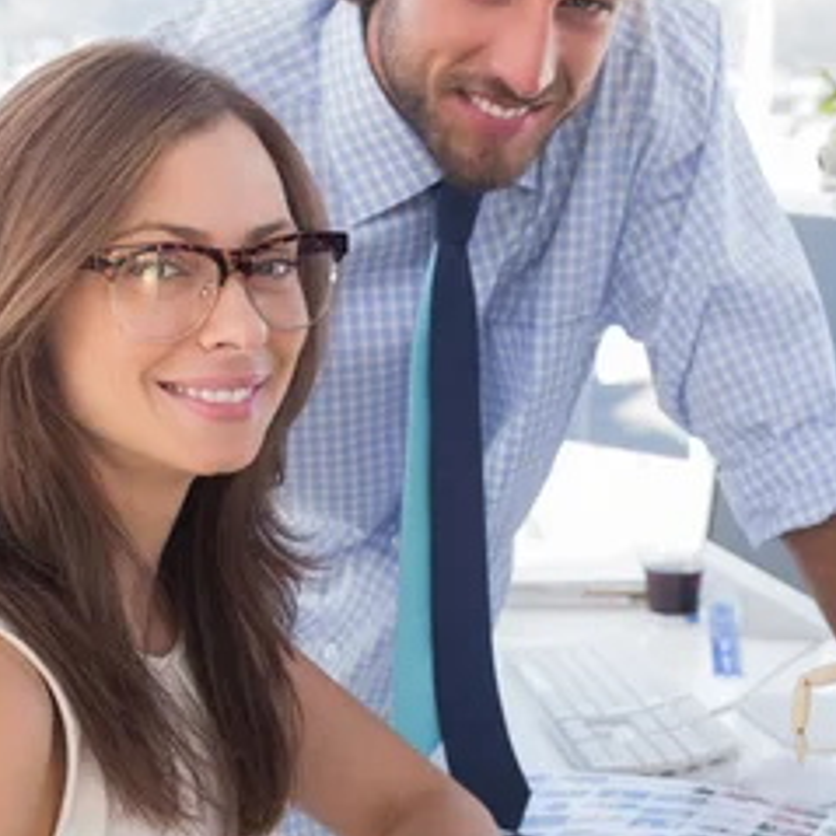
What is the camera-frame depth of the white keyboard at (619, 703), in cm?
217.0
